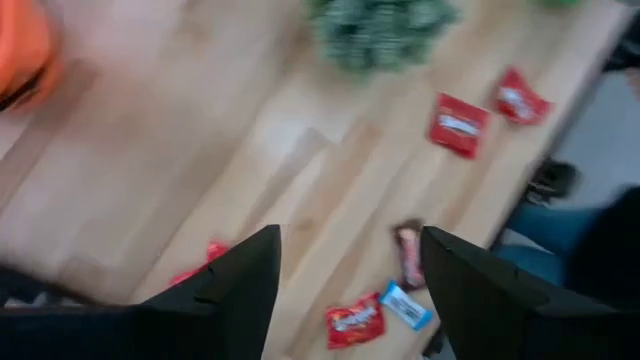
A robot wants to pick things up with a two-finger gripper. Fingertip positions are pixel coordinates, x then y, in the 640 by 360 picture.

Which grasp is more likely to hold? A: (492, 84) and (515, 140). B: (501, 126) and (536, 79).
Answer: B

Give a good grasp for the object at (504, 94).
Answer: [[507, 126], [532, 82]]

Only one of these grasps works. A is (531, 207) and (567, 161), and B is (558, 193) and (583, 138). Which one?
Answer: A

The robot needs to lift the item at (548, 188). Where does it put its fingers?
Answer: [[535, 211], [561, 156]]

